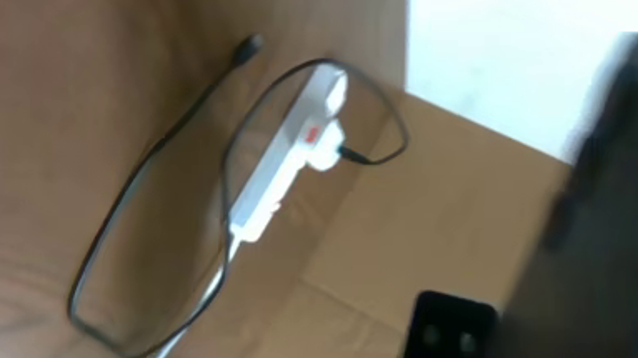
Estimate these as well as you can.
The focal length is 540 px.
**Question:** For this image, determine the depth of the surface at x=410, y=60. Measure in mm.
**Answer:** ~945 millimetres.

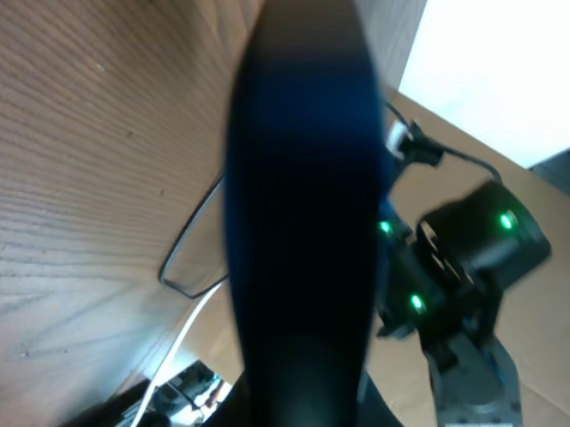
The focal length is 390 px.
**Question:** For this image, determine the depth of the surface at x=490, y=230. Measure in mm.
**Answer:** ~262 millimetres.

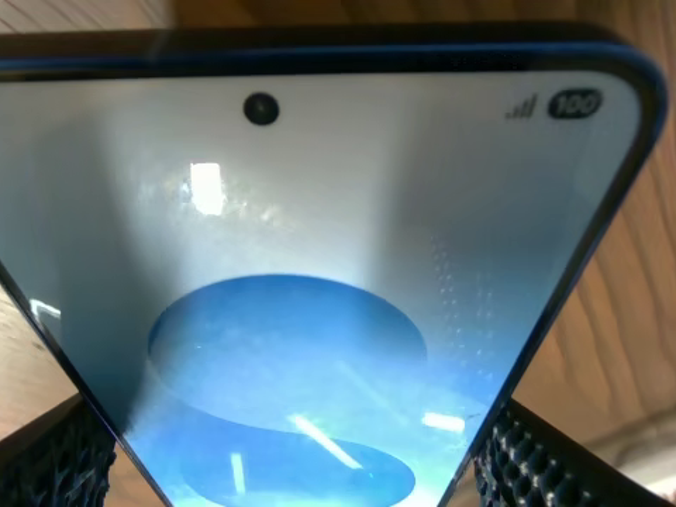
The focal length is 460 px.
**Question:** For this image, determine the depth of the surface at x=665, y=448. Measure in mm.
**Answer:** ~476 millimetres.

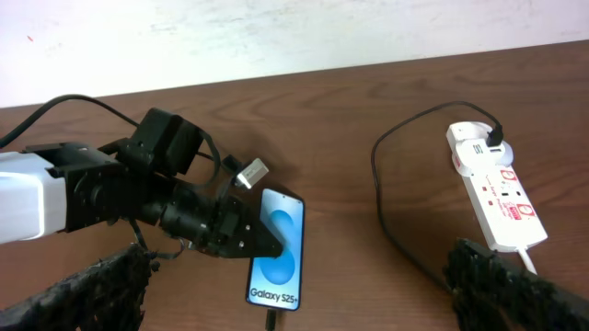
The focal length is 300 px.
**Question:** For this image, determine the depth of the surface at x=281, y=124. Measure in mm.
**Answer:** ~590 millimetres.

